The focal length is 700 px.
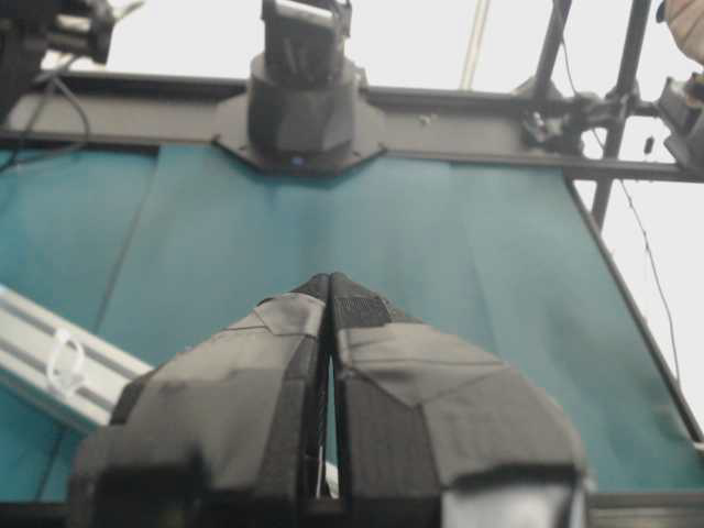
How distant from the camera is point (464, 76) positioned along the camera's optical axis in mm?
1334

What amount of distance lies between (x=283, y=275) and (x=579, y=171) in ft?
1.32

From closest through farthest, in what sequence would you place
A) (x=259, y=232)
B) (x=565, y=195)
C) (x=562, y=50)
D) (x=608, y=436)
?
(x=608, y=436), (x=259, y=232), (x=565, y=195), (x=562, y=50)

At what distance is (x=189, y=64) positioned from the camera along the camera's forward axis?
1.25m

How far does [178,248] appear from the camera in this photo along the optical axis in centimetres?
66.3

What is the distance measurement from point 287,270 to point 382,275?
0.290ft

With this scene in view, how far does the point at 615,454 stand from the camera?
516 mm

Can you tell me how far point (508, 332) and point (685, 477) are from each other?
176mm

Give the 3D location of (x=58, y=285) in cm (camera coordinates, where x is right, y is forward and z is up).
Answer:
(-24.4, 61.0, -2.3)

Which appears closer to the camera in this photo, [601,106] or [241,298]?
[241,298]

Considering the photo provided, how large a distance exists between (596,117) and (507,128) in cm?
10.8

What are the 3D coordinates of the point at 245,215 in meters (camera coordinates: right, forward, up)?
(-0.094, 0.711, 0.045)

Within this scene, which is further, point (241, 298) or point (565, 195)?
point (565, 195)

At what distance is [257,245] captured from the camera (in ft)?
2.21

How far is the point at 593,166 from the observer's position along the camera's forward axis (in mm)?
829

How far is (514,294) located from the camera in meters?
0.65

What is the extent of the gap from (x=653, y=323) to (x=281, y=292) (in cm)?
33.9

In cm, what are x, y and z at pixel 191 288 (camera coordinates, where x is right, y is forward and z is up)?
(-13.0, 62.0, -2.6)

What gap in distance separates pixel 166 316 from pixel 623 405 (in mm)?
379

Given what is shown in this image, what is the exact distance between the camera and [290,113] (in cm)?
74.6

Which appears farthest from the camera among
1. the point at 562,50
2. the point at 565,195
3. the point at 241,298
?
the point at 562,50

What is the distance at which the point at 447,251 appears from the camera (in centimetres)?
69.2

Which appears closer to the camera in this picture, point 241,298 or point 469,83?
point 241,298
